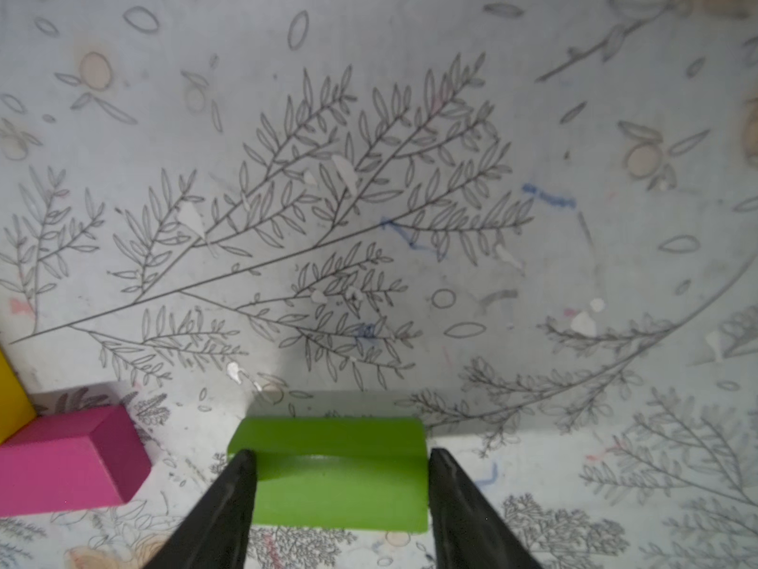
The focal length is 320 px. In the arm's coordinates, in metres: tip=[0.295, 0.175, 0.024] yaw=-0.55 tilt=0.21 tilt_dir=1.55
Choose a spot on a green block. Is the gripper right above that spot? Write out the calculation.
Green block: at (334, 488)
Where the gripper would land: (344, 466)
Offset right in the image ≈ -0.003 m
Offset up in the image ≈ -0.007 m
Image right, in the arm's axes = (cos(yaw), sin(yaw)) = (cos(-0.55), sin(-0.55)) = (0.853, -0.523)
Image up, in the arm's axes = (-sin(yaw), cos(yaw)) = (0.523, 0.853)
Move = offset right · image right + offset up · image up = -0.003 · (0.853, -0.523) + (-0.007) · (0.523, 0.853) = (-0.006, -0.004) m
Target = tip + move = (0.295, 0.175) + (-0.006, -0.004) = (0.289, 0.171) m
Distance to move = √((-0.006)² + (-0.004)²) = 0.007 m
Lined up (within 0.02 m)? 0.007 < 0.02, so yes
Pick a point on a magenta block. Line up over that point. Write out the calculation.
Magenta block: at (49, 468)
Where the gripper would land: (344, 466)
Offset right in the image ≈ -0.099 m
Offset up in the image ≈ -0.010 m
Image right, in the arm's axes = (cos(yaw), sin(yaw)) = (cos(-0.55), sin(-0.55)) = (0.853, -0.523)
Image up, in the arm's axes = (-sin(yaw), cos(yaw)) = (0.523, 0.853)
Move = offset right · image right + offset up · image up = -0.099 · (0.853, -0.523) + (-0.010) · (0.523, 0.853) = (-0.090, 0.043) m
Target = tip + move = (0.295, 0.175) + (-0.090, 0.043) = (0.205, 0.218) m
Distance to move = √((-0.090)² + 0.043²) = 0.100 m
Already lined up (within 0.02 m)? 0.100 ≥ 0.02, so no
